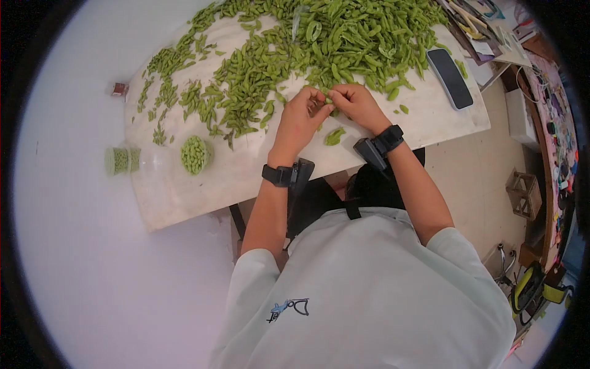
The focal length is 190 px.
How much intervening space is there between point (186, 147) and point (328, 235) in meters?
0.389

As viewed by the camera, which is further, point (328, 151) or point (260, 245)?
point (328, 151)

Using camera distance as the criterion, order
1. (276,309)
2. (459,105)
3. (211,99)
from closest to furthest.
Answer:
(276,309)
(459,105)
(211,99)

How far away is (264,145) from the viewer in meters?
0.404

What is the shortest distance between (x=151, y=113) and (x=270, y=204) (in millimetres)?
581

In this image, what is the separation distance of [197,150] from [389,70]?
46.3cm

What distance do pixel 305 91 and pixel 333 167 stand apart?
16.0cm

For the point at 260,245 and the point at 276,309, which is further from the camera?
the point at 260,245

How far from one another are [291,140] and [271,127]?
0.378 feet

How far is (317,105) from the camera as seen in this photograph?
0.339 m

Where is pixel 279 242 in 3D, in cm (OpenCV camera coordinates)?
(-4.6, 9.5, 35.6)

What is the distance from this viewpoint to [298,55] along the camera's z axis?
33.5 centimetres

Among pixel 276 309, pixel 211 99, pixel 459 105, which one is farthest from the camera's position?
pixel 211 99

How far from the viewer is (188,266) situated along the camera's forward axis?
68.0 cm

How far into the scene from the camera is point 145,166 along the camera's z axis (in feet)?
1.619

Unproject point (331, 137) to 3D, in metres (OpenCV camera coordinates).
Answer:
(0.058, -0.112, 0.369)

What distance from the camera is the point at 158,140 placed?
46.8 cm

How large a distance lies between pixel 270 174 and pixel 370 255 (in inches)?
8.66

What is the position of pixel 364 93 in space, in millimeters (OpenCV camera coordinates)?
(106, -172, 282)

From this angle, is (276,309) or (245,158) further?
(245,158)

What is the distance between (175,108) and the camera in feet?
1.423

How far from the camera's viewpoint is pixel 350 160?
1.229 ft

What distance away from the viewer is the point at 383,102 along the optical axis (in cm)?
34.0
